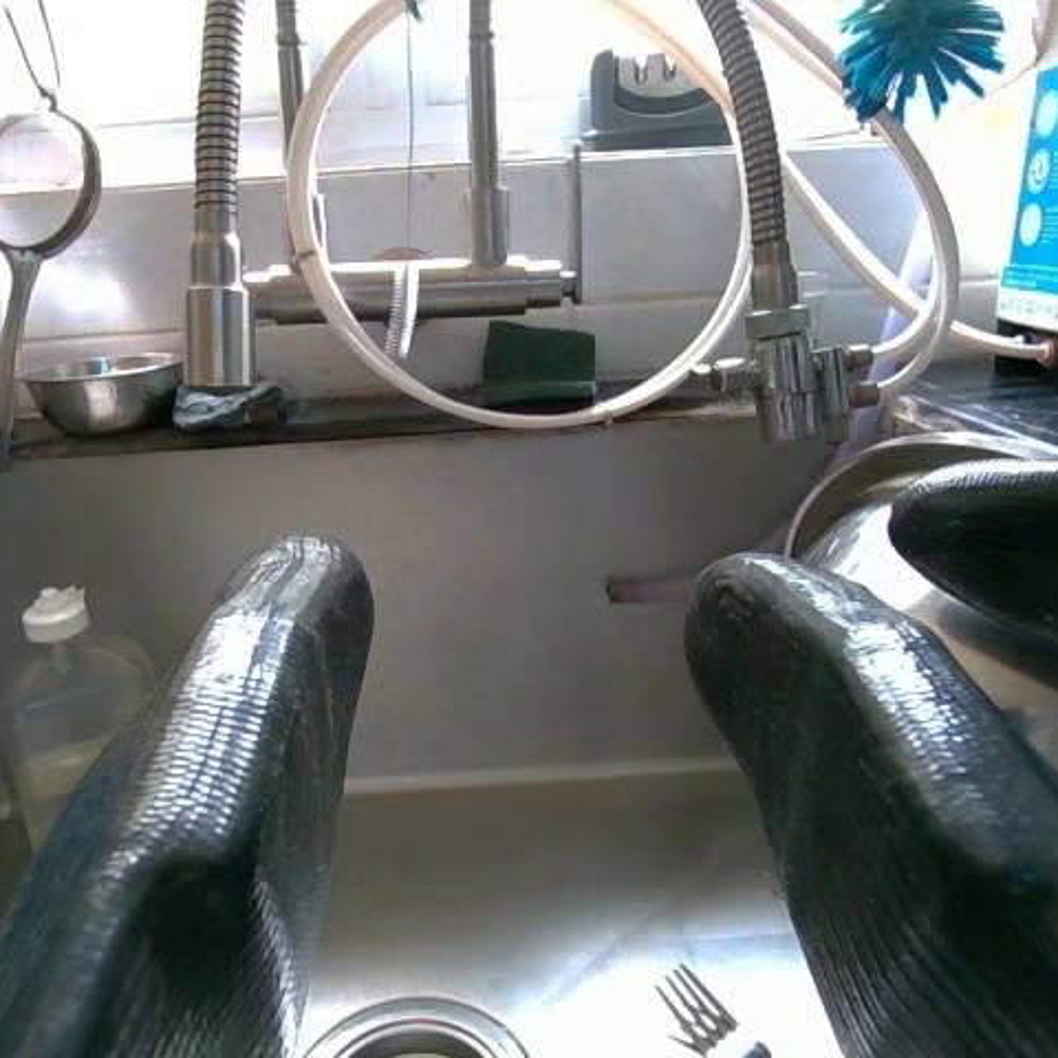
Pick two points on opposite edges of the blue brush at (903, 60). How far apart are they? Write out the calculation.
Physical size ≈ 5.6 cm
Endpoints: (843, 60), (1001, 60)
Size in the image = 1001 − 843 = 158 px
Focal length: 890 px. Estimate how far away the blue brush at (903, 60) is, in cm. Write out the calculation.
Distance from the camera = focal length × physical size ÷ size in the image = 890 × 5.6 ÷ 158 = 31.5 cm
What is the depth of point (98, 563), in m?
0.49
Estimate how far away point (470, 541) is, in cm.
48.9
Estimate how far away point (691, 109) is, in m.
0.51
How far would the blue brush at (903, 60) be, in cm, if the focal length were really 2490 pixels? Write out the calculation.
Distance from the camera = focal length × physical size ÷ size in the image = 2490 × 5.6 ÷ 158 = 88.3 cm
